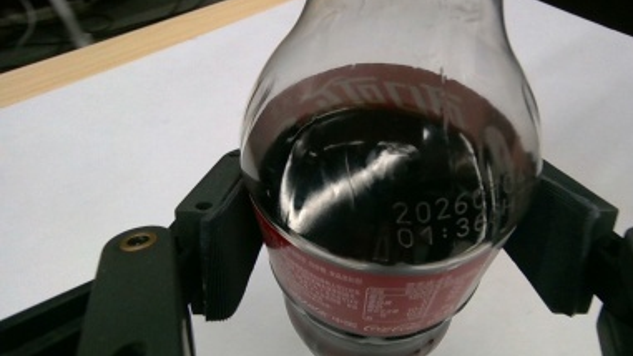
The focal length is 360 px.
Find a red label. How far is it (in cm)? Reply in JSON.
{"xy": [374, 303], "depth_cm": 7.5}
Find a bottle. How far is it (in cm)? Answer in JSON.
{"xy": [392, 145], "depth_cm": 6.8}
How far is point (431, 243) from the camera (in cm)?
6.8
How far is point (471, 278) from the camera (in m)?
0.079
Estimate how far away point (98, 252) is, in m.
0.236
